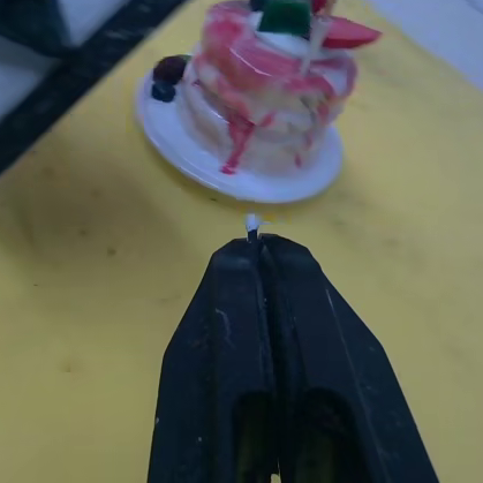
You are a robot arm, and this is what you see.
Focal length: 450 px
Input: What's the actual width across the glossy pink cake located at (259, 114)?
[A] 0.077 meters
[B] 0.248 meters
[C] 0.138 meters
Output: A
